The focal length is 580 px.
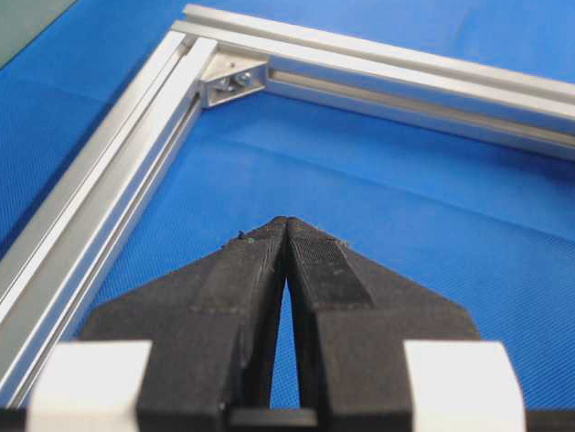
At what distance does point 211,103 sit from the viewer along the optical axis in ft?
1.040

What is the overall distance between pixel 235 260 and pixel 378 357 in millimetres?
42

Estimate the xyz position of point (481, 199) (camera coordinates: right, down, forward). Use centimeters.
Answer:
(9.8, -0.9, 29.5)

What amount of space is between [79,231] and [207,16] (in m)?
0.166

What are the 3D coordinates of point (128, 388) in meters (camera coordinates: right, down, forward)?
(-0.017, 0.019, 0.063)

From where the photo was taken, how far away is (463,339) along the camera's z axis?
7.0 centimetres

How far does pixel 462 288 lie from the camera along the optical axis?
26.0 cm

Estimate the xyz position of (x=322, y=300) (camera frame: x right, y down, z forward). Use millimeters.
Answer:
(5, 12, 81)

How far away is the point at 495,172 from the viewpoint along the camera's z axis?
307mm

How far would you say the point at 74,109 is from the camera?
31.7 cm

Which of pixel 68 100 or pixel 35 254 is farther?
pixel 68 100

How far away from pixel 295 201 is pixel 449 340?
21.7 centimetres

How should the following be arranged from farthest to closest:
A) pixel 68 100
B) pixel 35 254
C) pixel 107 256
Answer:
pixel 68 100 → pixel 107 256 → pixel 35 254

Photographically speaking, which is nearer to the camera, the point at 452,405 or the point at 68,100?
the point at 452,405

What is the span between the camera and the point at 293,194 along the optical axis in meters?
0.288

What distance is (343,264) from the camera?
3.99 inches

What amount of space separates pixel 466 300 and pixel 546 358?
39 millimetres

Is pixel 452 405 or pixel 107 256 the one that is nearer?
pixel 452 405

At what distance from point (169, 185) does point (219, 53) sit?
9.0 cm

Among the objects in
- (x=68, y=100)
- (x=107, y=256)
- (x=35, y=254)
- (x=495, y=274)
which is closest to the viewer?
(x=35, y=254)

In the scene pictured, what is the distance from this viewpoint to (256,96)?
334 millimetres

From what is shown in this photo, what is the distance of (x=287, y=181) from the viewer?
0.293 metres

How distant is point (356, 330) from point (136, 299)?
3.1 cm
